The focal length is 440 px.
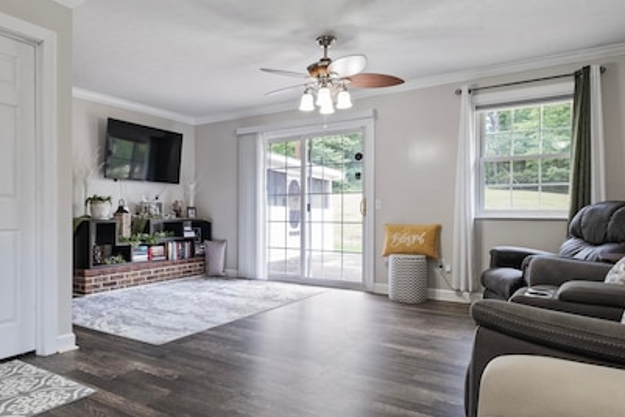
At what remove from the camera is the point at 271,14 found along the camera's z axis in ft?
11.0

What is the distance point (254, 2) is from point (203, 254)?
13.8ft

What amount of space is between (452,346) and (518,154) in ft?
8.05

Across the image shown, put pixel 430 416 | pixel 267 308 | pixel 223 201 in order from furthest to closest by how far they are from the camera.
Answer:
pixel 223 201 → pixel 267 308 → pixel 430 416

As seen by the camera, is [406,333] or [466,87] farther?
[466,87]

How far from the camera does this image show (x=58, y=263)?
8.94 ft

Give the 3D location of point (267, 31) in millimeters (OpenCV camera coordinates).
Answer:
(-398, -1455, 3651)

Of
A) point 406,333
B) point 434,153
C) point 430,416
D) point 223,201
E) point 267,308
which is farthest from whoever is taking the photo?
point 223,201

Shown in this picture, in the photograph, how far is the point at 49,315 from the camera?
8.70ft

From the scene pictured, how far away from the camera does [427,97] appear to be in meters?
5.16

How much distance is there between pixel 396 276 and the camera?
16.1 feet

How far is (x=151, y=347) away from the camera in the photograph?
293 centimetres

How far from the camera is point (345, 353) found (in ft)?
9.84

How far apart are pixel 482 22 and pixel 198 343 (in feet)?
10.8

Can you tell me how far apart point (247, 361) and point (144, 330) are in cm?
112

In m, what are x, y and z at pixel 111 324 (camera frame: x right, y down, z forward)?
(-1.72, 0.99, 3.48)

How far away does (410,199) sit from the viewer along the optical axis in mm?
5251

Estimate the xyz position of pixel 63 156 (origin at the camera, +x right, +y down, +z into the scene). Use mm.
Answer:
(-1712, -357, 2796)

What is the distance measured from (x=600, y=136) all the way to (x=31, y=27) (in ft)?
15.3

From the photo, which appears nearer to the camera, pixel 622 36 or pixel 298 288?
pixel 622 36

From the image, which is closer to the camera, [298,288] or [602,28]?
[602,28]

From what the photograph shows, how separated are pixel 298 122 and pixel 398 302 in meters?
2.69

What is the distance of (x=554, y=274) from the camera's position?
2.96 metres
